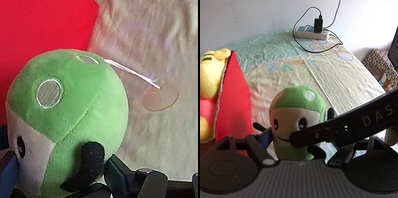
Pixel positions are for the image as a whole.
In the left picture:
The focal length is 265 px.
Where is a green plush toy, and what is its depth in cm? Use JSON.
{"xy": [68, 118], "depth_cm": 10.4}
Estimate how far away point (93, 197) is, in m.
0.10
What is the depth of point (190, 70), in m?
0.19
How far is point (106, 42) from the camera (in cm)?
27.7
